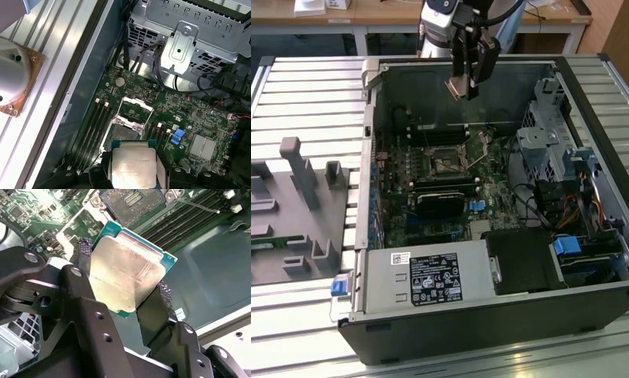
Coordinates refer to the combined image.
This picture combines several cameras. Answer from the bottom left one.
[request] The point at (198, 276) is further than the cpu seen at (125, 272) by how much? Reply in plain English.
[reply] Roughly 14.0 cm.
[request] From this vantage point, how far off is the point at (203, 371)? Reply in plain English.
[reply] I'd estimate 9.1 cm.
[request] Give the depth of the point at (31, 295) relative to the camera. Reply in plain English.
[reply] It's about 9.9 cm away.
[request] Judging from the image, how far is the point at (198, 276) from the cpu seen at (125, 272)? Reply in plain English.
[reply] Best guess: 16.0 cm.
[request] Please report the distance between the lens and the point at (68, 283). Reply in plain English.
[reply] 10.0 cm from the camera.
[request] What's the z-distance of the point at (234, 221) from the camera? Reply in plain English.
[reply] Depth: 31.0 cm.
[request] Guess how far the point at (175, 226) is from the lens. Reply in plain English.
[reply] I'd say 31.7 cm.
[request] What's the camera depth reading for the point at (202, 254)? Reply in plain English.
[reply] Its depth is about 30.6 cm.
